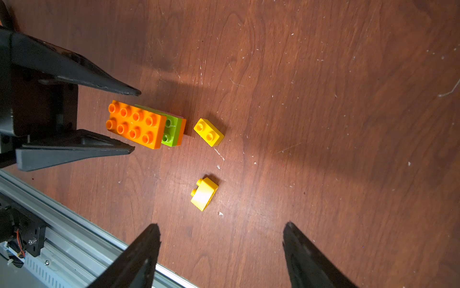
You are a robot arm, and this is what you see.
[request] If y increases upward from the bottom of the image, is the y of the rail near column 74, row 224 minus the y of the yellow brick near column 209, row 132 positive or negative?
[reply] Negative.
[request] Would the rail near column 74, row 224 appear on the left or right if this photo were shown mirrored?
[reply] Right.
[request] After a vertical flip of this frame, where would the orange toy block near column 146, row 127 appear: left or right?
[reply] Left.
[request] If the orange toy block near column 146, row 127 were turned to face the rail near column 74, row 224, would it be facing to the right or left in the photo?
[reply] Left.
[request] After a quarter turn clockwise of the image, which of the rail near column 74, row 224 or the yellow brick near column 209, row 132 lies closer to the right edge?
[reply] The yellow brick.
